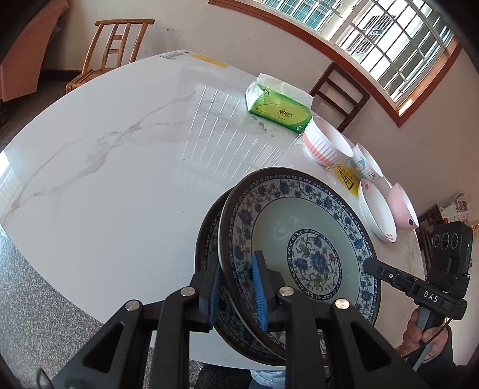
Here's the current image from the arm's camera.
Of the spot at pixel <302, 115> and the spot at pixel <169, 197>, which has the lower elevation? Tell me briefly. The one that's lower is the spot at pixel <169, 197>.
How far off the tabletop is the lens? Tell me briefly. The lens's height over the tabletop is 0.156 metres.
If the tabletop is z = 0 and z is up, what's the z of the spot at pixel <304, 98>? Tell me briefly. Measured up from the tabletop, the spot at pixel <304, 98> is at 0.074 metres.
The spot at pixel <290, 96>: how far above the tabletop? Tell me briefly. Measured up from the tabletop, the spot at pixel <290, 96> is at 0.065 metres.
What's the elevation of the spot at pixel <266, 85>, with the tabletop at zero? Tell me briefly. The spot at pixel <266, 85> is 0.062 metres above the tabletop.
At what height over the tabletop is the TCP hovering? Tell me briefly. The fingertips are 0.037 metres off the tabletop.
